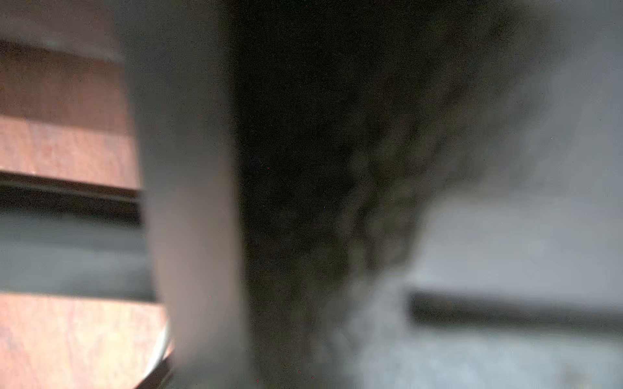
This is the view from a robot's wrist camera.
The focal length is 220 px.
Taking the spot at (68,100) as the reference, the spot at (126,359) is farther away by 35 mm.
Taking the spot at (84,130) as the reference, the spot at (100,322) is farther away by 24 mm.
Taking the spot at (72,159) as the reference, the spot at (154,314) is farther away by 22 mm.
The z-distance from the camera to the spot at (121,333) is 94 mm.
